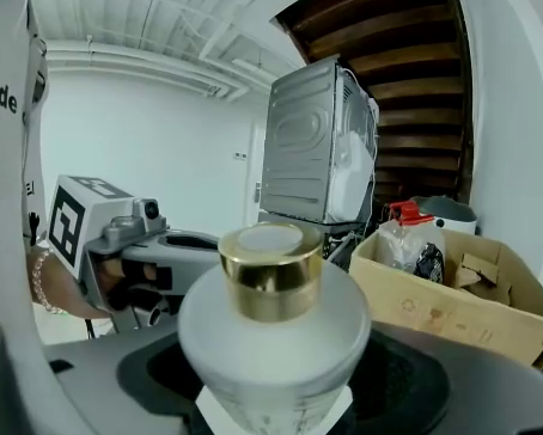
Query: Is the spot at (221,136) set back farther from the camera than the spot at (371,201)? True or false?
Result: True.
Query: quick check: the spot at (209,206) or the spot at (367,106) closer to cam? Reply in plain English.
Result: The spot at (367,106), I think.
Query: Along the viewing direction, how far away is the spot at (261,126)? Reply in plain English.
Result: I'd estimate 2745 millimetres.
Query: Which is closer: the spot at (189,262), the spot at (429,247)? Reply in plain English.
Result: The spot at (189,262) is closer to the camera.
